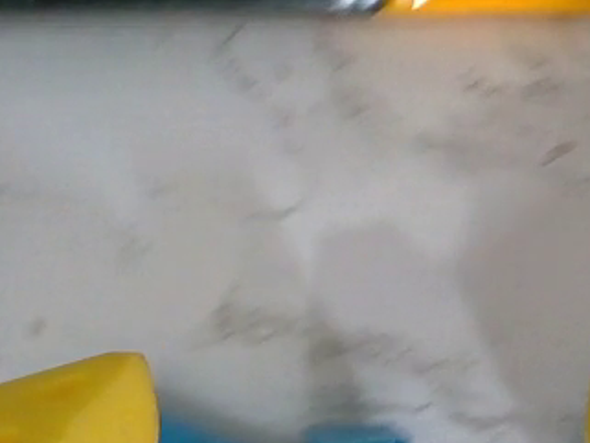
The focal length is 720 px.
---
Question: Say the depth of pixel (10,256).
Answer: It's 234 mm away.

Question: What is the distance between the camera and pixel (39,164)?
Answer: The depth is 236 mm.

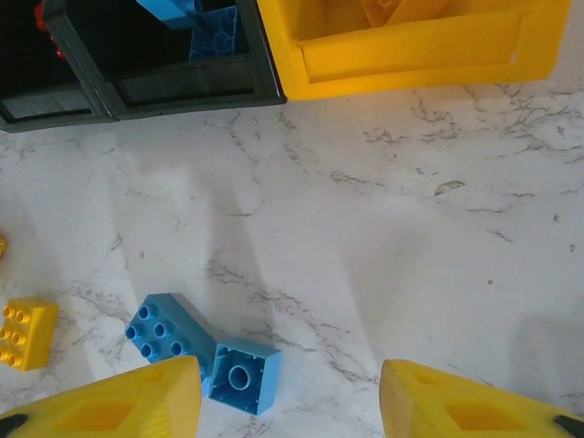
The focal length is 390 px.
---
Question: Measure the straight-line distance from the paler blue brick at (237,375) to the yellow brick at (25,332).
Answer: The distance is about 180 mm.

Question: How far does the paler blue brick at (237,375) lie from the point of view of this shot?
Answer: Approximately 209 mm.

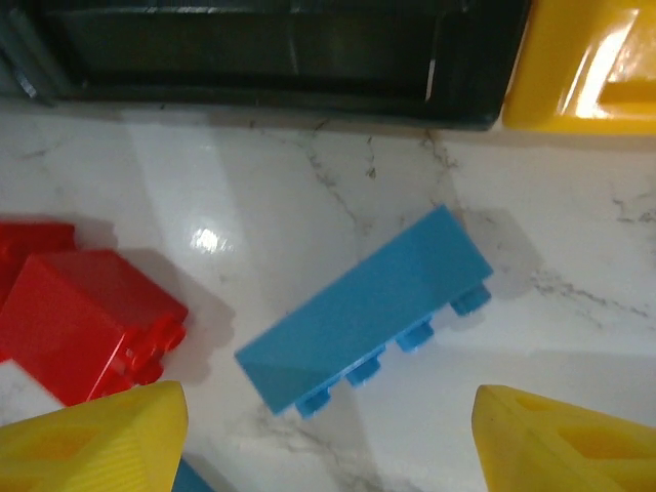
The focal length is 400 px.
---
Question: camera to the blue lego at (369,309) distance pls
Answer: Maybe 93 mm.

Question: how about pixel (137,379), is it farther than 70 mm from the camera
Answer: yes

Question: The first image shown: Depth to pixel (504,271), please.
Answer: 276 mm, roughly.

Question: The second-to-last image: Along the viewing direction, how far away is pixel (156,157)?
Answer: Estimated at 274 mm.

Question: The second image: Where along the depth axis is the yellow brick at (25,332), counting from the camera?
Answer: That's 278 mm.

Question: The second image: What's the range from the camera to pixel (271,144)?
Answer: Estimated at 239 mm.

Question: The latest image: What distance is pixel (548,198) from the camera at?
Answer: I'd say 113 mm.

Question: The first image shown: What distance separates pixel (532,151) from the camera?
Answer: About 279 mm from the camera.

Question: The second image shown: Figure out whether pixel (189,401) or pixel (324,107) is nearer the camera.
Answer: Pixel (189,401) is closest.

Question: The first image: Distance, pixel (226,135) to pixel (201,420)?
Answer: About 96 mm.

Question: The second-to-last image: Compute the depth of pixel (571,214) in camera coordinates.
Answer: 175 mm.

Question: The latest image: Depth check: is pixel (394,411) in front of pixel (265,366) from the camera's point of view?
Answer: no

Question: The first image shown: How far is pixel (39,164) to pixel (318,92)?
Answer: Around 96 mm.

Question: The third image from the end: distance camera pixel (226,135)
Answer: Close to 251 mm.

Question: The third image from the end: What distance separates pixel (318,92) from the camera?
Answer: Its depth is about 258 mm.

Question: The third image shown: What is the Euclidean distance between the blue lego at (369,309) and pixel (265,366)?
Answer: About 30 mm.

